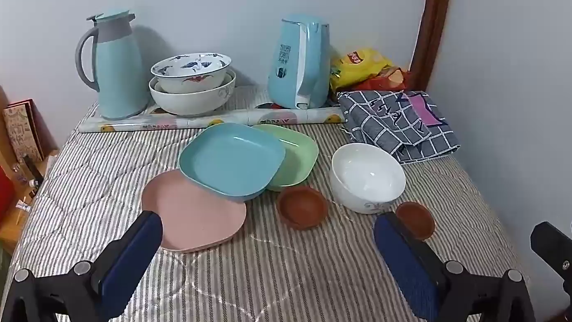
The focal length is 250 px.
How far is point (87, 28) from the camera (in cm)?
49.9
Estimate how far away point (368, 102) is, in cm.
52.5
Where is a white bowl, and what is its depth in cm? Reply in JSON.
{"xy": [368, 176], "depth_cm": 40.4}
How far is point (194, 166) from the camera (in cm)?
37.8
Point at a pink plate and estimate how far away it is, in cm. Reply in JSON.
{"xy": [195, 211], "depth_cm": 34.7}
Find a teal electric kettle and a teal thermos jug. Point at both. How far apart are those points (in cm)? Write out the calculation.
Teal electric kettle: at (302, 62), depth ≈ 50.3 cm
Teal thermos jug: at (118, 65), depth ≈ 46.1 cm
Difference in the image plane ≈ 39.2 cm
Depth difference = 50.3 - 46.1 = 4.2 cm
Total distance = √(difference in the image plane² + depth difference²) = √(39.2² + 4.2²) = 39.4 cm
